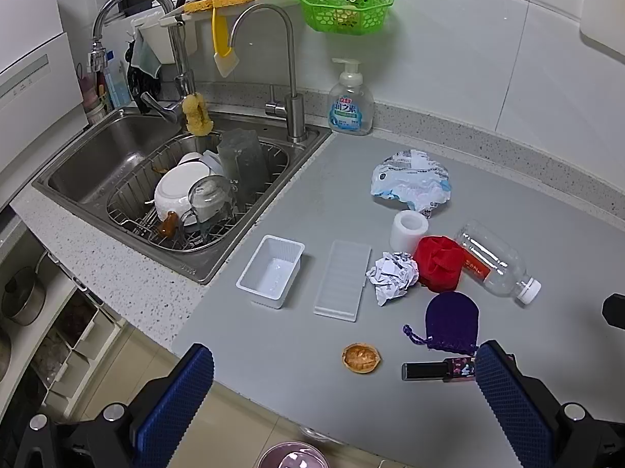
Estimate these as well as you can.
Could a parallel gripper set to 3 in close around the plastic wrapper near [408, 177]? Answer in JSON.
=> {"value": false}
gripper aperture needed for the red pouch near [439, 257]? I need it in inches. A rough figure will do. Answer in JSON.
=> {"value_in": 2}
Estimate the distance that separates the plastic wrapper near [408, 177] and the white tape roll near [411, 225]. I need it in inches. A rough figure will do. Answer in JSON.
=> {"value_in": 3}
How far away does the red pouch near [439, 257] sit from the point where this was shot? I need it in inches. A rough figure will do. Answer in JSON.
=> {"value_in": 13}
